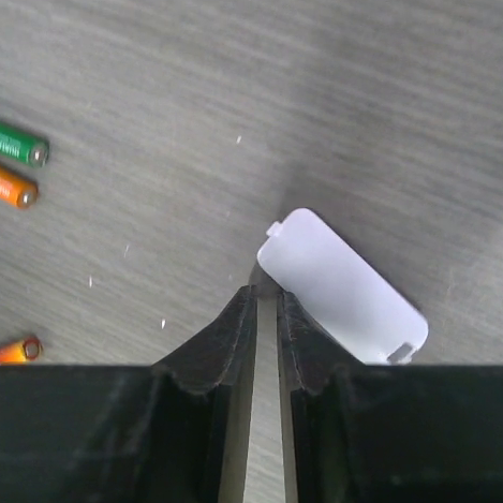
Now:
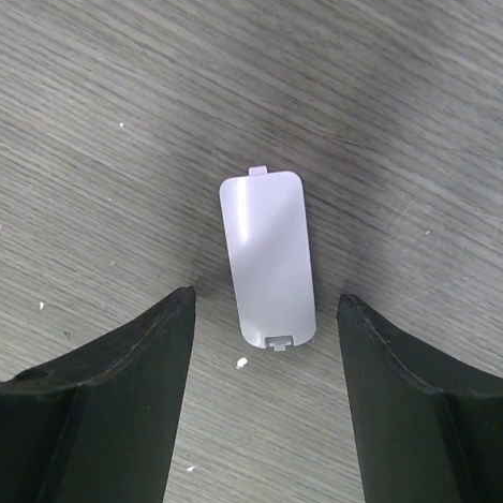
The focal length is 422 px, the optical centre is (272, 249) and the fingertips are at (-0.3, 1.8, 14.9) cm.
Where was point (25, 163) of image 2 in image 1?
[151, 185]
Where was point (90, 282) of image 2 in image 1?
[208, 298]
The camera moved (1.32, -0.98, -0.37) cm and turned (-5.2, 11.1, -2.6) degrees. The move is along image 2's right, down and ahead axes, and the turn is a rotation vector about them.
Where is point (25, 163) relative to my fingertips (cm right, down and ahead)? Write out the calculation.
Match in image 1: (151, 185)
Lens distortion: small
With the camera's turn undone = (151, 185) rotated by (5.2, -11.1, 2.6) degrees = (57, 130)
Shift in y = 130 − 163 = -33 px
Pixels from centre = 130 − 249 = -119 px
Depth = (focal length × move down − pixels from centre × move ahead) ÷ shift = (422 × (-0.98) − (-119) × (-0.37)) ÷ (-33) = (-413.56 − 44.03) ÷ (-33) = -457.59 ÷ (-33) = 13.9 cm
Right of the camera ≈ -8.3 cm
Down from the camera ≈ -2.9 cm
Offset = (right, down, depth) − fingertips = (-8.3, -2.9, 13.9) − (-0.3, 1.8, 14.9) = (-8.0, -4.7, -1.0) cm
Between the fingers? no
